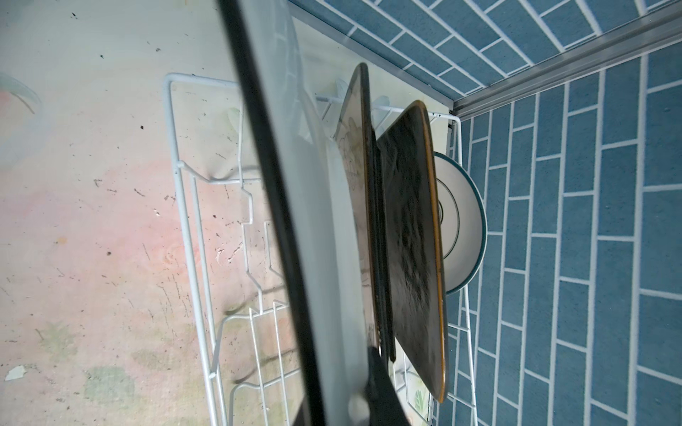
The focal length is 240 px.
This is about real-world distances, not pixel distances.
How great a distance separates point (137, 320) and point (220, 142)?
0.195m

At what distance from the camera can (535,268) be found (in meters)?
0.416

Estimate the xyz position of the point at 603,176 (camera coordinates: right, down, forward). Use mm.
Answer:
(381, -66, 357)

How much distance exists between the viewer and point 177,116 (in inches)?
10.20

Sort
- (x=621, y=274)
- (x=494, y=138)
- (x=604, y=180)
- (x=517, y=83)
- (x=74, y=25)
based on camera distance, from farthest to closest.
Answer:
(x=494, y=138)
(x=517, y=83)
(x=604, y=180)
(x=621, y=274)
(x=74, y=25)

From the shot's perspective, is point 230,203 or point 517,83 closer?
point 230,203

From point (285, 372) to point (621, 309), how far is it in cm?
46.5

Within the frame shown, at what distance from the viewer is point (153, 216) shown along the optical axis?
0.249 m

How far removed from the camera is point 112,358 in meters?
0.233

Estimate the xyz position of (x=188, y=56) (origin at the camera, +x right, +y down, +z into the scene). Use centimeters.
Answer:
(-17.4, -17.1, 26.3)

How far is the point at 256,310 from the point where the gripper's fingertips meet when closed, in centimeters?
24.0

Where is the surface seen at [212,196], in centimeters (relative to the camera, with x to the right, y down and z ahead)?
(-15.5, -2.8, 27.7)

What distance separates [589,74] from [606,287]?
0.309m

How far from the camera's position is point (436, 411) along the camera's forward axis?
0.544 metres

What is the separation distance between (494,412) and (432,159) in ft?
1.695

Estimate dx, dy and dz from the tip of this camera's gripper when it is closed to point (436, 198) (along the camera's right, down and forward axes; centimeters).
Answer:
(6.0, -6.6, 6.3)

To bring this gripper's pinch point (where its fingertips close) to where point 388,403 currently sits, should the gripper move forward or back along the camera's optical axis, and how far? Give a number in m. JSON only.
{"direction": "back", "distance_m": 0.028}

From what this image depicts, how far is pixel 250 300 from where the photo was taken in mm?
300

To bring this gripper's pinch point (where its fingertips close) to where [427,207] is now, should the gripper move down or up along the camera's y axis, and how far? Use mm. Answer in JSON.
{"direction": "up", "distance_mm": 60}

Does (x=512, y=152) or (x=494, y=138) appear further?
(x=494, y=138)

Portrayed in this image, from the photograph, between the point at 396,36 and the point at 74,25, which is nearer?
the point at 74,25

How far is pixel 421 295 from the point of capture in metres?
0.185

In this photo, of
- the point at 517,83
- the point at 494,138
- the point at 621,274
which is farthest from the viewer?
the point at 494,138

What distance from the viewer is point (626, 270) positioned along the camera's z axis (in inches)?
12.92

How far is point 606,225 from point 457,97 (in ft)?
1.136

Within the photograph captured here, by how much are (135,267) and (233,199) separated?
113 millimetres

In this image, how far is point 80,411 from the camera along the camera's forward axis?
0.222 m
